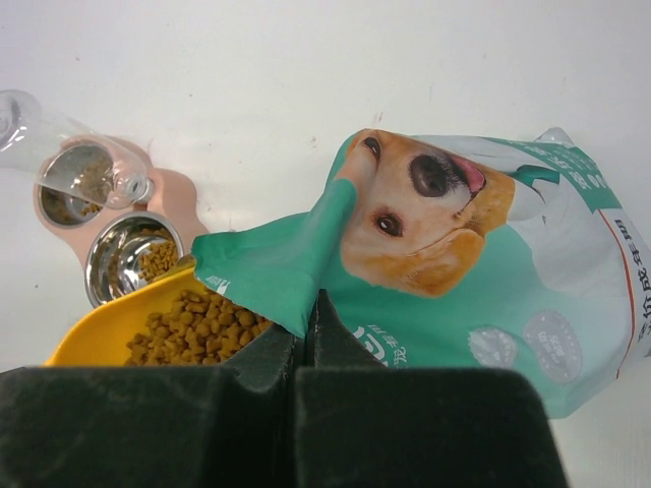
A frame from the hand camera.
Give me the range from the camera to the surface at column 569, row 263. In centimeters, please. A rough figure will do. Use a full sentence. The surface at column 569, row 263 is at a depth of 24 cm.
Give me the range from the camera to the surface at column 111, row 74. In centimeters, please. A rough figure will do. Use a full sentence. The z-distance from the camera to the surface at column 111, row 74 is 60 cm.
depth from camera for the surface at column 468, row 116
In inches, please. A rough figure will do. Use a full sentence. The surface at column 468, row 116 has a depth from the camera of 18 in.
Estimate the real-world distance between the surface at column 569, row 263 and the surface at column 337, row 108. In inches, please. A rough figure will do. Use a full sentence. The surface at column 337, row 108 lies at a distance from the surface at column 569, row 263 of about 13 in.
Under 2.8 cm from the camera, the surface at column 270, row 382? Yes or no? no
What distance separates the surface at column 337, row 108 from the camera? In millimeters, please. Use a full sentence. The estimated depth of the surface at column 337, row 108 from the camera is 495 mm.
